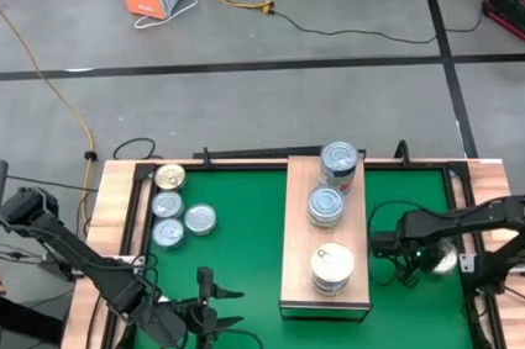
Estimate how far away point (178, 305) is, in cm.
76.0
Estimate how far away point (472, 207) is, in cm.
73.2
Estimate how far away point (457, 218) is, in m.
0.74
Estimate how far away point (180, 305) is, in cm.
76.1
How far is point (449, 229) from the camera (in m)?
0.76
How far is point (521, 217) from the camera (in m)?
0.68
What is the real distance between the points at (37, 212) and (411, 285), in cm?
80.2
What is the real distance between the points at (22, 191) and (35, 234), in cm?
10.6
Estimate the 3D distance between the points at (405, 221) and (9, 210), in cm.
74.6
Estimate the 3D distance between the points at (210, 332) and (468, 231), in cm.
52.1
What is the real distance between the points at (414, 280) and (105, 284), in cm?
66.3
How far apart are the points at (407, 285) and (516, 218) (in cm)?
32.5
